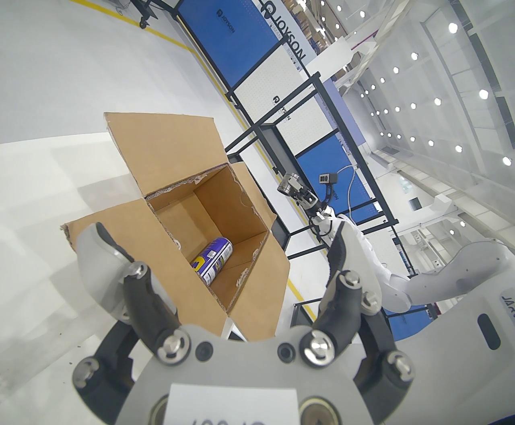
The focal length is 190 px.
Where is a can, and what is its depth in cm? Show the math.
Pixel: (210, 261)
Edge pixels: (203, 250), (222, 266)
Apparent span = √((222 - 203)² + (266 - 250)²) = 25 px
Physical span ≈ 6.3 cm
Distance from the camera = focal length × physical span / apparent span = 190 × 6.3 / 25 = 47.9 cm
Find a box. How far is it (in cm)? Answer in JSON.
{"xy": [195, 198], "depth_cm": 59.9}
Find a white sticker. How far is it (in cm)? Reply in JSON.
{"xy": [192, 405], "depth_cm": 4.6}
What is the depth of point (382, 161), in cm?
526.4
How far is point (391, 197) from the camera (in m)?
4.931
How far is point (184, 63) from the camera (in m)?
2.404
